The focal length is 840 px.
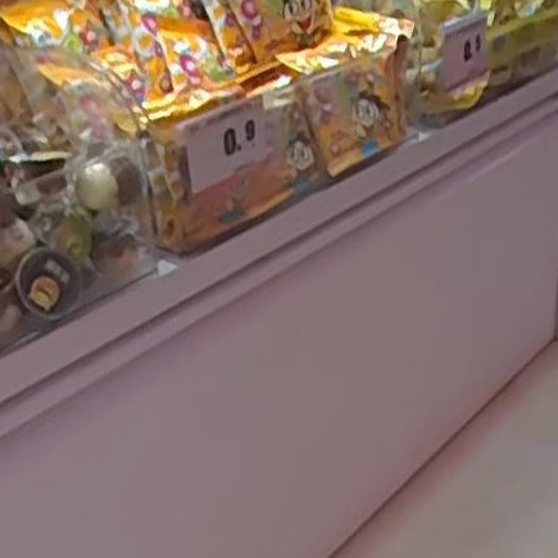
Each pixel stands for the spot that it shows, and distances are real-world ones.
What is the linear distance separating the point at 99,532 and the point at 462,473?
420mm

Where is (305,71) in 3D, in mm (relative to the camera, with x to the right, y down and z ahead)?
(23, -176, 723)

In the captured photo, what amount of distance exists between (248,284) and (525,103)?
0.400 m

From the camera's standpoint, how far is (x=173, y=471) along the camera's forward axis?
2.499 feet

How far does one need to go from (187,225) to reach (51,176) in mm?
109

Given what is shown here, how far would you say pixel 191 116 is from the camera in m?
0.604

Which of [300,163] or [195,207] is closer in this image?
[195,207]

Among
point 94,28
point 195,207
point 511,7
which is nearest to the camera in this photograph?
point 195,207

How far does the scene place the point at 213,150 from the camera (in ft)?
2.026

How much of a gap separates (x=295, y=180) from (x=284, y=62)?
0.337 ft

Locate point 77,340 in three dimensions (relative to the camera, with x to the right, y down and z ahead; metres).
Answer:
(-0.138, 0.043, 0.585)

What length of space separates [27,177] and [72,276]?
0.070m

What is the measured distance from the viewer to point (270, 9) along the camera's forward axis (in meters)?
0.758

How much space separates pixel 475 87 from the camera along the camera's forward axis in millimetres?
839

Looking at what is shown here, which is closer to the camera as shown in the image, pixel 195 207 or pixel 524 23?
pixel 195 207

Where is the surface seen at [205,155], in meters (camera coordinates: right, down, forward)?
(-0.052, -0.088, 0.612)

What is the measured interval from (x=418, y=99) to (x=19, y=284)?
439 millimetres

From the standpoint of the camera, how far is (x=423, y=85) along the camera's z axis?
0.813 meters

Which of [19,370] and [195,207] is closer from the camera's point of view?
[19,370]

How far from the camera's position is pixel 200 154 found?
2.003ft

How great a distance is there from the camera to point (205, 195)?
628mm

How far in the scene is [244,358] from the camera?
77.7cm

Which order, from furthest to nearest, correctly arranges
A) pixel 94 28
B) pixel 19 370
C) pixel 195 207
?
pixel 94 28
pixel 195 207
pixel 19 370
